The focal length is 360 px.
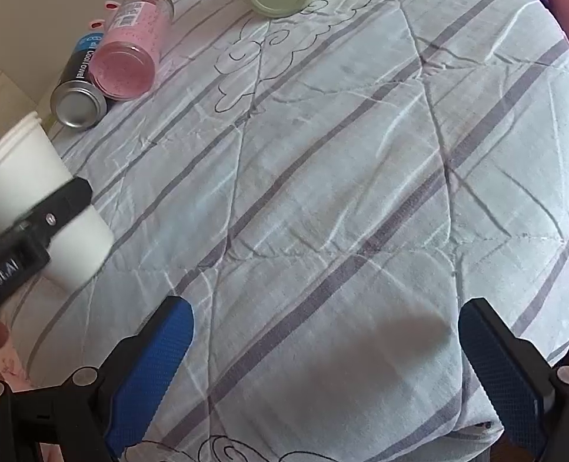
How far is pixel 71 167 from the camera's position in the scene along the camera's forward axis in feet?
1.028

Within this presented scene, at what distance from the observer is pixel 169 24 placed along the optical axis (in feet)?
1.142

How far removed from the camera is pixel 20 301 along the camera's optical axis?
26.3 centimetres

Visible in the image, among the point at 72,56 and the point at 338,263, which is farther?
the point at 72,56

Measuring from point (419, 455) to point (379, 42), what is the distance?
25.3 centimetres

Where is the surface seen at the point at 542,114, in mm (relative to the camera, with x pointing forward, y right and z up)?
(134, 122, 54)

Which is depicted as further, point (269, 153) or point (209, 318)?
point (269, 153)

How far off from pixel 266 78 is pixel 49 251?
176 mm

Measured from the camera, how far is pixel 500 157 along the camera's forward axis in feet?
0.442

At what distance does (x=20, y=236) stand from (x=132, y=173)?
14.2 cm

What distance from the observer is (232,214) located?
188 millimetres

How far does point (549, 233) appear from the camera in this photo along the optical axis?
0.120 metres

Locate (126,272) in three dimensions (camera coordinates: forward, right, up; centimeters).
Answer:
(21.1, -9.9, -2.7)

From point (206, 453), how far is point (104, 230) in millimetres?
139

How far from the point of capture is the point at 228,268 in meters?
0.173

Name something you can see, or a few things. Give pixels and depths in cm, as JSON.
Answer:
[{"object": "striped quilt", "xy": [330, 155], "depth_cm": 17.4}, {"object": "cup", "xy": [30, 196], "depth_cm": 15.2}]

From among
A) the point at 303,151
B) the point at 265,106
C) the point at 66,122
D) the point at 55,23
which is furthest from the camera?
the point at 55,23

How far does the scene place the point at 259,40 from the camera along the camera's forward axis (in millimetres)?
262
